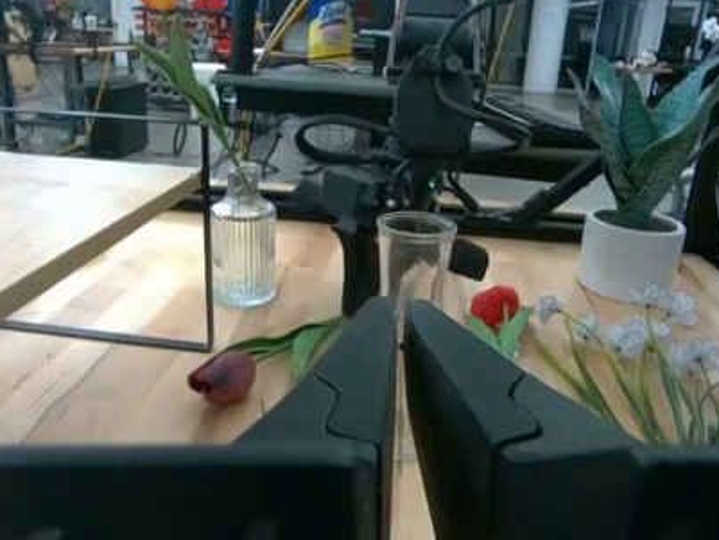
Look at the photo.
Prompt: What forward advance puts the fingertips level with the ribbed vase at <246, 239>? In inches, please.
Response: 15.0 inches

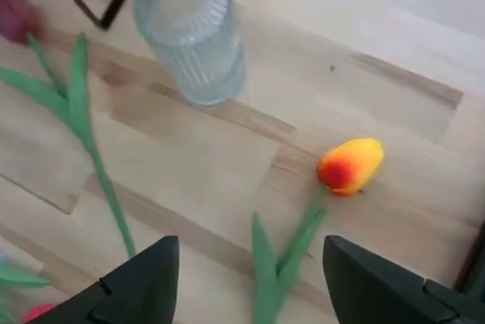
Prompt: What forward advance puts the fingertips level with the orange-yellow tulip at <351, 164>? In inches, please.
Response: 5.4 inches

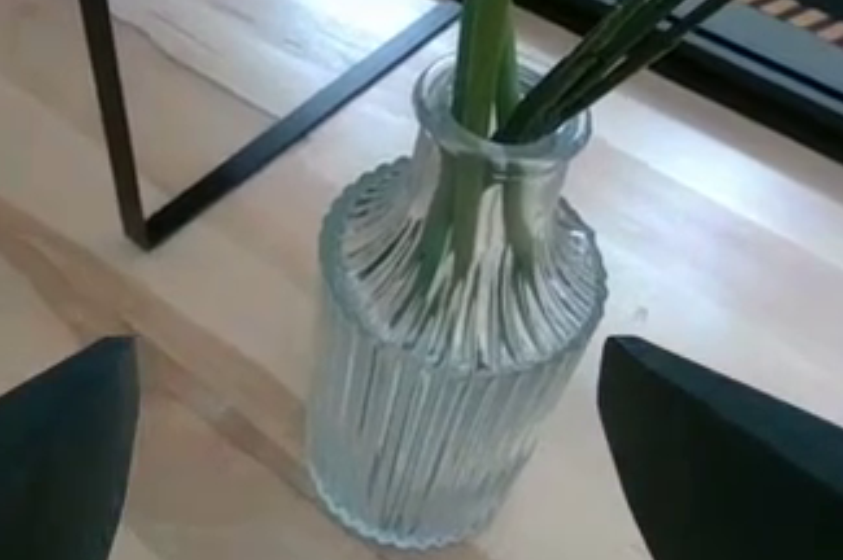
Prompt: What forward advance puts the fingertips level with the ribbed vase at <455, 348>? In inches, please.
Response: 1.8 inches

